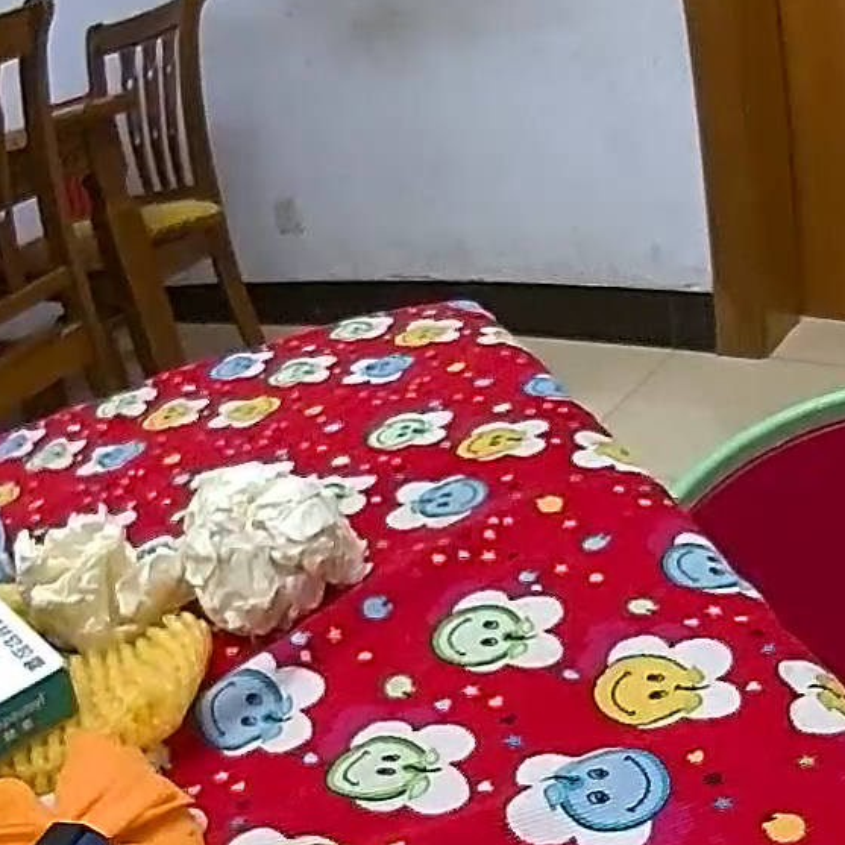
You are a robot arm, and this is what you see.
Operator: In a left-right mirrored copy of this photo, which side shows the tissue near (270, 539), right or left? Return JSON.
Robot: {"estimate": "right"}
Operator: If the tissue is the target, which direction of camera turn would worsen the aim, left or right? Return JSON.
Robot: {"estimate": "right"}
